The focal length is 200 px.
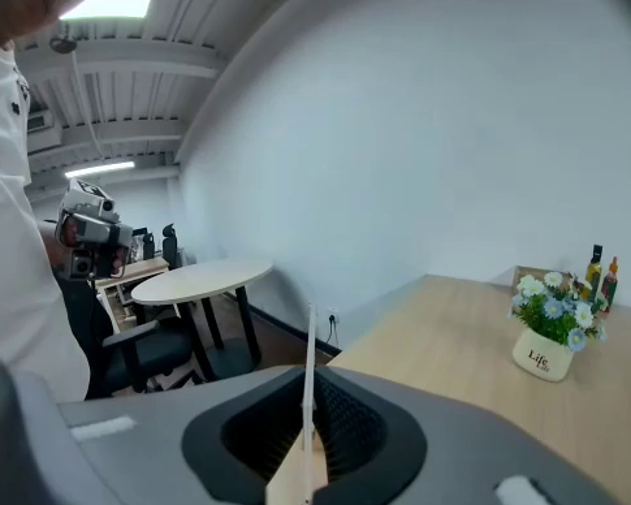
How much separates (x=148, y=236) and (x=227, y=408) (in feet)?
12.861

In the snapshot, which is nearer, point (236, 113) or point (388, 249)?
point (388, 249)

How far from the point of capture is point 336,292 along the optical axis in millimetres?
1217

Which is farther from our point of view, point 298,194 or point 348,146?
point 298,194

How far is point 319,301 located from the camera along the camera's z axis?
1340mm

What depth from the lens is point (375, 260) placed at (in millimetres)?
990

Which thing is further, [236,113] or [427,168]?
[236,113]

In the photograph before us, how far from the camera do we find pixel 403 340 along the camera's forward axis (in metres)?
0.403

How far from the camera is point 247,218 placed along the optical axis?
70.68 inches

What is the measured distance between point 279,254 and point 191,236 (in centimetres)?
288.3

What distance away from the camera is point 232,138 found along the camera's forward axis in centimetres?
173.4

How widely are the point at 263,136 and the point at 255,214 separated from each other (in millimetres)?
650

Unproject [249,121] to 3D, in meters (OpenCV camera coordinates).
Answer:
(-0.559, -1.138, 1.497)

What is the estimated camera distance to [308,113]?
3.533 feet

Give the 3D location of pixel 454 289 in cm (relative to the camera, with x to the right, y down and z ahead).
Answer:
(50.9, 12.6, 62.4)

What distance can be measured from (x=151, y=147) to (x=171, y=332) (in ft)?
14.775

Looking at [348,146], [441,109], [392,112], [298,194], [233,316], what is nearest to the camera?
[441,109]

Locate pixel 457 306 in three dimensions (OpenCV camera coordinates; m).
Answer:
(0.433, 0.156, 0.510)

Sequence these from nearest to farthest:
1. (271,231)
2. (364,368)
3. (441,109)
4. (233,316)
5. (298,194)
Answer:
(364,368), (441,109), (298,194), (271,231), (233,316)

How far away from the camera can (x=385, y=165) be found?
2.812 ft

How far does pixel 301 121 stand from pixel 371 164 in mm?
582

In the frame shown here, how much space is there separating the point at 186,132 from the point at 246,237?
227.0 centimetres

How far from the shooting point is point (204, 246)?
2.982 m
